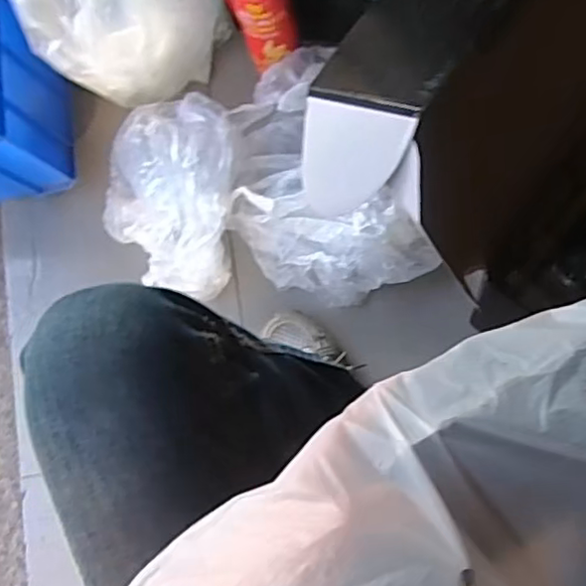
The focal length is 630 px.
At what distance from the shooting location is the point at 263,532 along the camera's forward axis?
0.211 m

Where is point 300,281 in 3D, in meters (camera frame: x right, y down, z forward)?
(0.015, -0.006, 0.773)

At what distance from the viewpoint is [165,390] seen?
340 mm

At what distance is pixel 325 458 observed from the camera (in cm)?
22.4

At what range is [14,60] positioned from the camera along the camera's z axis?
2.676 feet

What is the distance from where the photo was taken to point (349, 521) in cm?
20.0

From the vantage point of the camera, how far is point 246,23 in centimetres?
77.9

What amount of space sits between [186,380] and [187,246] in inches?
15.88

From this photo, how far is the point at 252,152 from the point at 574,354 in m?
0.644

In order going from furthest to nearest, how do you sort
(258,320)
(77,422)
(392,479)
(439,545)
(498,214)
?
(258,320)
(498,214)
(77,422)
(392,479)
(439,545)

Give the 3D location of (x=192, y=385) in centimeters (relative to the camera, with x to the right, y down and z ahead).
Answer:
(-5.3, 5.5, 34.9)

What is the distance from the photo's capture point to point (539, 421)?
220mm

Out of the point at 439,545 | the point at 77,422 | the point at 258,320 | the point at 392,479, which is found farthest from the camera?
the point at 258,320

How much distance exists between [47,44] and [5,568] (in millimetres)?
635

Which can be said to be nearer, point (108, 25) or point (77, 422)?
point (77, 422)

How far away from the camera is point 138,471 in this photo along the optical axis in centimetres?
32.5

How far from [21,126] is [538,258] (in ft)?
2.034

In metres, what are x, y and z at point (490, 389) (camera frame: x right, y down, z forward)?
(0.076, 0.038, 0.229)

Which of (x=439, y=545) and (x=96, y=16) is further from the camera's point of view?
(x=96, y=16)

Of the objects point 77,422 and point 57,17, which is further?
point 57,17

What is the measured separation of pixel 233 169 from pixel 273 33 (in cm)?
15.8

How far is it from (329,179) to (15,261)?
0.512 metres

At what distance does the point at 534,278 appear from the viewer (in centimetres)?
71.6
